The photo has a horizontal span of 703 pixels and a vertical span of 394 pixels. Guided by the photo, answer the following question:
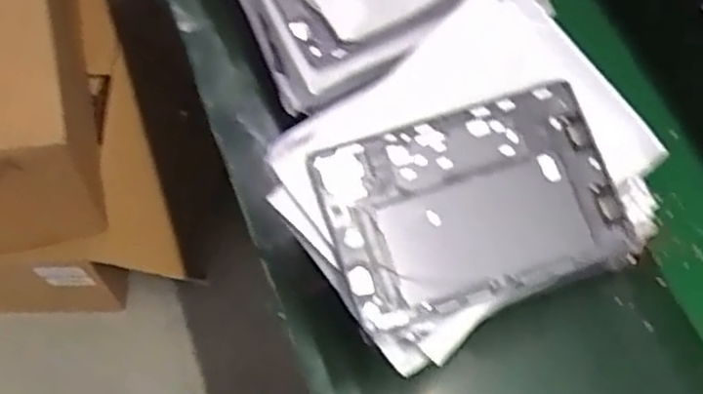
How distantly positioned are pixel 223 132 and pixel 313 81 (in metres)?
0.156

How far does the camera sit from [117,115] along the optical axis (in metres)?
1.311

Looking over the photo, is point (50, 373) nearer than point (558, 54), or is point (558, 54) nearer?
point (558, 54)

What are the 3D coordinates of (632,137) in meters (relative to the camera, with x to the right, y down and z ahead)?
(0.250, -0.053, 0.672)

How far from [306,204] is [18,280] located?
0.802 m

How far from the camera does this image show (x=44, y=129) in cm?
95.3

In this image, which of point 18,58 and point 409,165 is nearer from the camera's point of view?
point 409,165

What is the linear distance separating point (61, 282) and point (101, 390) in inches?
10.33

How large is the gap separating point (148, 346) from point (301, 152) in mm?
874

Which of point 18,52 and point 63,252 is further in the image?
point 63,252

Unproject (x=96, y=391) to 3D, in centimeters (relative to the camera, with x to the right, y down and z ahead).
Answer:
(-47.2, 36.0, 139.3)

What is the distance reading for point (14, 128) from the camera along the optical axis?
938 millimetres

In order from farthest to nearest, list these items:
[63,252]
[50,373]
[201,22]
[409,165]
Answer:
[50,373]
[63,252]
[201,22]
[409,165]

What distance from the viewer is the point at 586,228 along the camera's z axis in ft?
2.131

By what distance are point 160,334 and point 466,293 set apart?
0.919 m

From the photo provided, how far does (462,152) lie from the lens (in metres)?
0.666

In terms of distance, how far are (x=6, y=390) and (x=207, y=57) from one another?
864 mm

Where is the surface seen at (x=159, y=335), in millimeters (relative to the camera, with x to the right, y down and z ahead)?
(-359, 260, 1410)

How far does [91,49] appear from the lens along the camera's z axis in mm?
1308

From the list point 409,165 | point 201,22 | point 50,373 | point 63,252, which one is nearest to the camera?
point 409,165

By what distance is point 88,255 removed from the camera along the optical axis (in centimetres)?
120.6

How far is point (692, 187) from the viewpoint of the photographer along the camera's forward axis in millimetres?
783

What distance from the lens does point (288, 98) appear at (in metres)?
0.799
